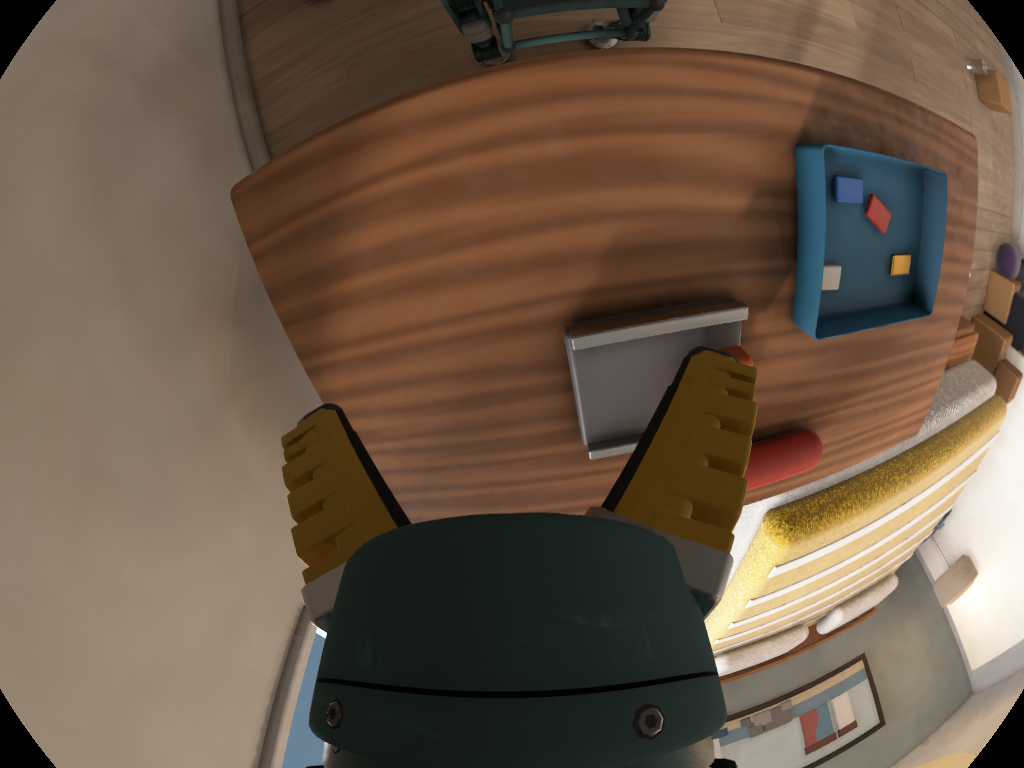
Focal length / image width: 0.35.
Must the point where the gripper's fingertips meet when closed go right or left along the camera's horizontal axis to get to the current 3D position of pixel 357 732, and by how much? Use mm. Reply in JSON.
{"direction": "left", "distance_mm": 17}

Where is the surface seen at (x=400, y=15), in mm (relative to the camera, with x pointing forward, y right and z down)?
(630, -334, -1105)

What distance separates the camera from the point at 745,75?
0.204 m

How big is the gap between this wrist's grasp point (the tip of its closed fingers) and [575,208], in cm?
25.8

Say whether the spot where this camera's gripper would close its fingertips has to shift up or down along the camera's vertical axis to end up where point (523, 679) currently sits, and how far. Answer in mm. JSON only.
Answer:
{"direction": "down", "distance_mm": 19}

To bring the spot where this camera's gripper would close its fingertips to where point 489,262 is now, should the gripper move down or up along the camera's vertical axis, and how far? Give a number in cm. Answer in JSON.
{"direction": "up", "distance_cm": 12.7}

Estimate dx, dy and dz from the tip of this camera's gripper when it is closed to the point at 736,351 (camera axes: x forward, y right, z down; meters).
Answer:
(0.191, 0.223, -0.042)

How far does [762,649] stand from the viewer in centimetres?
141.7

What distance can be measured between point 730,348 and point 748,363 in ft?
0.086

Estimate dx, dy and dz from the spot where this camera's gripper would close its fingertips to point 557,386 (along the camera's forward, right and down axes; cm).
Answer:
(29.2, 5.2, -0.7)

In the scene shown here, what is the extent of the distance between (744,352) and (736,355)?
0.012 m

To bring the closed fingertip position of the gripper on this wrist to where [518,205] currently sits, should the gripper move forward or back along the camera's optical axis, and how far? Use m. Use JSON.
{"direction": "forward", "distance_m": 0.184}

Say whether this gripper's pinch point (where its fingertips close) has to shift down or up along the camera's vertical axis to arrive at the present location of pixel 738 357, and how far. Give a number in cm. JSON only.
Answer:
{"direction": "up", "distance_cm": 3.5}

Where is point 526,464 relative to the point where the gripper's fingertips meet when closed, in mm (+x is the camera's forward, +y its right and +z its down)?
(363, 20, 100)

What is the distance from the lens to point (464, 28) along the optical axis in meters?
0.461

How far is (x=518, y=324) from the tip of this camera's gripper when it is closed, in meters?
0.261

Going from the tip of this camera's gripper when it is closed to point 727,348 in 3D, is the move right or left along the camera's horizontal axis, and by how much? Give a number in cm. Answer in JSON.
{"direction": "right", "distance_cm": 21.7}

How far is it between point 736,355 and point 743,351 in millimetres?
12

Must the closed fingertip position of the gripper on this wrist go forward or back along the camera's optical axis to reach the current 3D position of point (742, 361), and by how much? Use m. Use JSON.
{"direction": "forward", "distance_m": 0.180}

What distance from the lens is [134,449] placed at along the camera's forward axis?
0.424 metres
